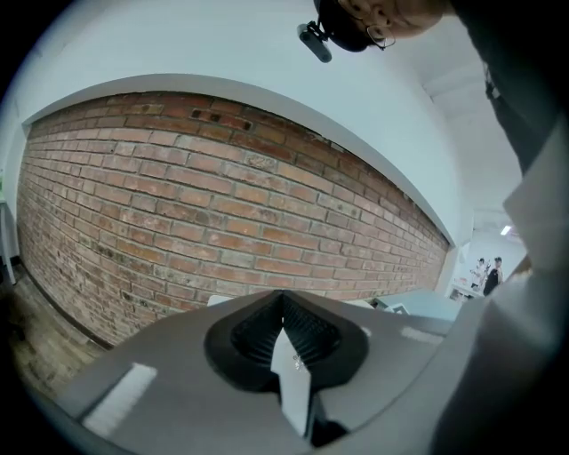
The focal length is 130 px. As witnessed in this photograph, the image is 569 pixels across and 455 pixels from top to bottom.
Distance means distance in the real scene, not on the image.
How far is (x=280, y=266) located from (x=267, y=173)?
13.24 inches

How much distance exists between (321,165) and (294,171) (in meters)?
0.116

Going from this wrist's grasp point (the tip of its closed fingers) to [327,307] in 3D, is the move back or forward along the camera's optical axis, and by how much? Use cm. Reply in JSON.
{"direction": "back", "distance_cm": 4.1}

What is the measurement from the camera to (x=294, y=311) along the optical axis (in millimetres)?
87

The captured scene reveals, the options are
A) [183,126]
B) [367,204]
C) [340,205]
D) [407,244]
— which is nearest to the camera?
[183,126]

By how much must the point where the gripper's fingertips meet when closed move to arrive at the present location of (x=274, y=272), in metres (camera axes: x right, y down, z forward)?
(-0.044, 0.117, 0.378)

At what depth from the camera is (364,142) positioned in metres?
0.377

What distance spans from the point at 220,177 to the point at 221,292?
1.337ft

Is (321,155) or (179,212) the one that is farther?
(321,155)

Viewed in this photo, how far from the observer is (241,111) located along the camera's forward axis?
0.376 metres

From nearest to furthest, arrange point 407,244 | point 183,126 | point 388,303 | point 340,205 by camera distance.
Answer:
point 183,126, point 340,205, point 388,303, point 407,244

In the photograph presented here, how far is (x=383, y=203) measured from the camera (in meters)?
0.614

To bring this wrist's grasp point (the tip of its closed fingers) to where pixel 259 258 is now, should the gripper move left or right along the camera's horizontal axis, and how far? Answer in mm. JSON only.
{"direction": "left", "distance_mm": 95}

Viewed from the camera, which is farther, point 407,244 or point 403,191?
point 407,244

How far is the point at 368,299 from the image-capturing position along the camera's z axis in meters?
0.691

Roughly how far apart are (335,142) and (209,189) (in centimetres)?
48.1

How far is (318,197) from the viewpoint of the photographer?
500 mm

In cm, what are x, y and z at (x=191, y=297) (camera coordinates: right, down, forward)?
(-34.3, 26.3, 41.0)

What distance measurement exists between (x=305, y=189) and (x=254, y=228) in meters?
0.231

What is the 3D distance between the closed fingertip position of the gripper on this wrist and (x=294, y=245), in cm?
38.9

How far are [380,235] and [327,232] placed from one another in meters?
0.358

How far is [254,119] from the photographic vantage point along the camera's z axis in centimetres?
39.4

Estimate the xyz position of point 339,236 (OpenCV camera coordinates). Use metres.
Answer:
(0.238, 0.042, 0.551)

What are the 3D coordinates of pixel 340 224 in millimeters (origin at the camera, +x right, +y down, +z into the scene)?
(243, -11, 546)

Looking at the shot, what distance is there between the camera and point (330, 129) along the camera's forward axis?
1.236 feet

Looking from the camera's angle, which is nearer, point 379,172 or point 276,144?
point 276,144

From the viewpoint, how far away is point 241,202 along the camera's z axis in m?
0.427
